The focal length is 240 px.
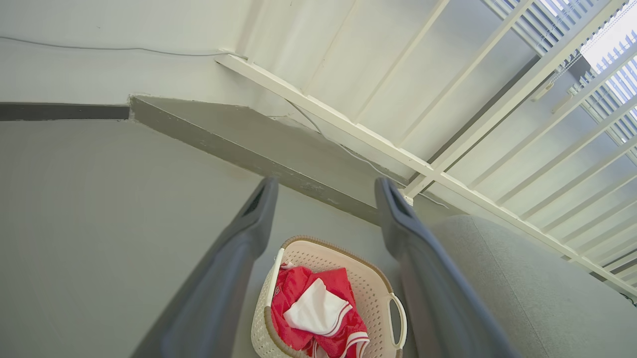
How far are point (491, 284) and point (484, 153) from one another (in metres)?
0.730

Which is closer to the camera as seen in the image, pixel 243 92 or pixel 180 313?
pixel 180 313

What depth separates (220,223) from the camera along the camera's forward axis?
0.597 metres

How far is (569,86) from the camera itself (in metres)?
0.804

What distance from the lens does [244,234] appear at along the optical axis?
0.079 meters

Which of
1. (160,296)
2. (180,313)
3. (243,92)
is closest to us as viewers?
(180,313)

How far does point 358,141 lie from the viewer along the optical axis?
1078 millimetres

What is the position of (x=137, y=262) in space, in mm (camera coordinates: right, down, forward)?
(-343, 175, 450)

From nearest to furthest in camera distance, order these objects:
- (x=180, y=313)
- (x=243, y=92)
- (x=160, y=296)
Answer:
(x=180, y=313), (x=160, y=296), (x=243, y=92)

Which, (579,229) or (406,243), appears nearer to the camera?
(406,243)

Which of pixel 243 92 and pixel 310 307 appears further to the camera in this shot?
pixel 243 92

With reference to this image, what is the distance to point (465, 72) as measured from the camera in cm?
72.2

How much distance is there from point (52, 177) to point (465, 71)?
106.4 centimetres

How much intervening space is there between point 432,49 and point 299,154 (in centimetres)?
62.1

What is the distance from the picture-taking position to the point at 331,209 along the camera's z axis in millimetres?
859

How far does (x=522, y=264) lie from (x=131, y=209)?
0.873m

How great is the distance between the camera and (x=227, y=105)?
2.784 feet

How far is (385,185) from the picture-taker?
98 mm

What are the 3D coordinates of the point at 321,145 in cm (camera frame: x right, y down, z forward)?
(1.5, -10.5, 99.6)

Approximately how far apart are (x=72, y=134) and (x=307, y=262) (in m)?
0.636

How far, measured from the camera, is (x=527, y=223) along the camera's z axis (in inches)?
42.60

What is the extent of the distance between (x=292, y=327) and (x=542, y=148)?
3.632 ft

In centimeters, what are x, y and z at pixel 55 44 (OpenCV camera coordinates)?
(-52.8, -25.5, 45.4)
